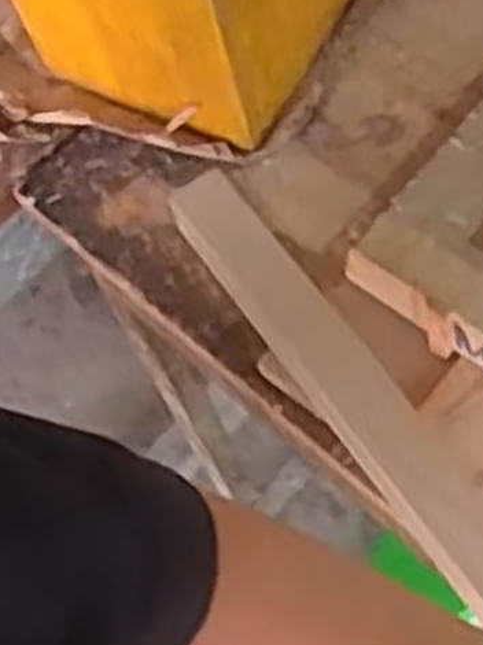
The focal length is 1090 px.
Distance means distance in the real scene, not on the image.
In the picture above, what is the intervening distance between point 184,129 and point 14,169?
0.135 metres

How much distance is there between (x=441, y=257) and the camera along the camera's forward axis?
60.7 centimetres

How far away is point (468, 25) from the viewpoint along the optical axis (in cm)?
79.6

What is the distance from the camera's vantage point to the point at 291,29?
2.410 ft

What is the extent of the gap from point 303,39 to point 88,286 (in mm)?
1012

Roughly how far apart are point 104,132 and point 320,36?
6.80 inches

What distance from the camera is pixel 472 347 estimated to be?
60.9 centimetres

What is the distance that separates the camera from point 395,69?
785 millimetres

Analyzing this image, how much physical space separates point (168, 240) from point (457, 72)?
24.6 centimetres

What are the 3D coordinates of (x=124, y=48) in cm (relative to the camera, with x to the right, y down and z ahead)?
(-8.0, -18.6, 73.3)

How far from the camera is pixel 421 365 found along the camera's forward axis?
0.646 meters

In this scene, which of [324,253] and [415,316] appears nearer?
[415,316]

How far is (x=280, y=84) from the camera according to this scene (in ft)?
2.473

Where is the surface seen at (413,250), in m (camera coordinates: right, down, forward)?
(0.097, -0.040, 0.608)

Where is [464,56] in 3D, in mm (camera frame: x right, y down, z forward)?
(165, -197, 784)

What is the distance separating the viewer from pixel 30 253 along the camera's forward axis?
2.830 ft

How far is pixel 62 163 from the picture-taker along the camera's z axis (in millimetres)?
796

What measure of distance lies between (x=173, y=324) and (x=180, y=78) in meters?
0.164

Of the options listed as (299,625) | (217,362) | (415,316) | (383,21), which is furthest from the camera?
(383,21)

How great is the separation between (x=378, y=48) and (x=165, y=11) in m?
0.201

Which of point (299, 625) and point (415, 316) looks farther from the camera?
point (415, 316)

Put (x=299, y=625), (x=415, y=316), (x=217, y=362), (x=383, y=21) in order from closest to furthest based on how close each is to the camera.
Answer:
(x=299, y=625) → (x=415, y=316) → (x=217, y=362) → (x=383, y=21)

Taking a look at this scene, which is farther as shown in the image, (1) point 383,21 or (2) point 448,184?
(1) point 383,21
